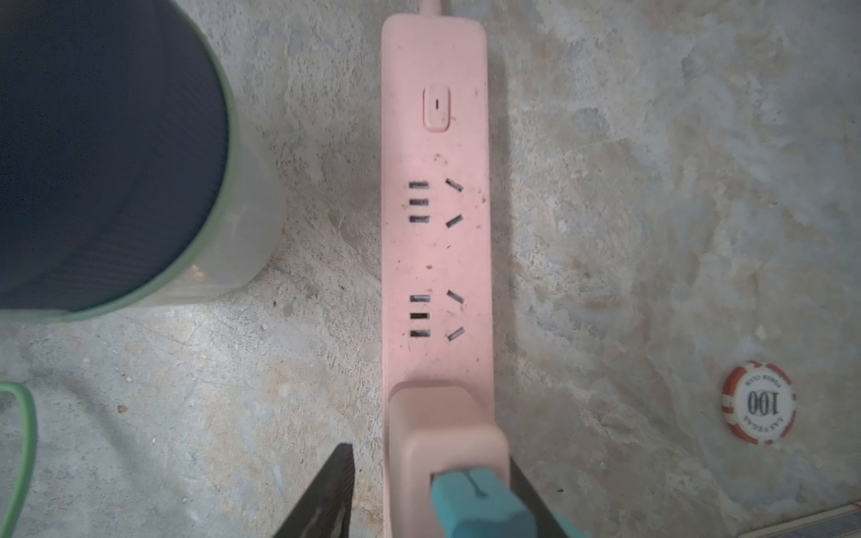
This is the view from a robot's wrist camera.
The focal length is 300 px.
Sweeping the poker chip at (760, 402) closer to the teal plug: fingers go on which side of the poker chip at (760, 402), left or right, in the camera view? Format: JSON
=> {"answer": "right"}
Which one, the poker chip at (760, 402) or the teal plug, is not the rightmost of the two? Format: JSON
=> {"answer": "the teal plug"}
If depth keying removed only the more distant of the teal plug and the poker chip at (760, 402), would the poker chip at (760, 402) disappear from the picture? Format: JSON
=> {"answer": "yes"}
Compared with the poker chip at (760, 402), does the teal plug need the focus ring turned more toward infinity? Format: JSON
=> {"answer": "no"}
